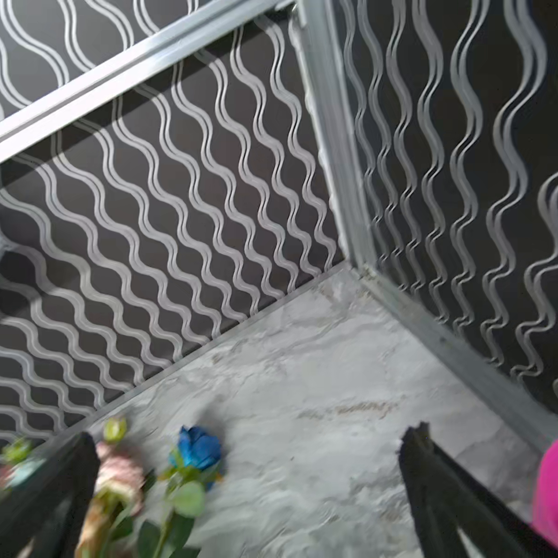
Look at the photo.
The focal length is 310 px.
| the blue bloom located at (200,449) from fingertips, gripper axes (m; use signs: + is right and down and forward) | (-0.05, +0.26, +0.18) |
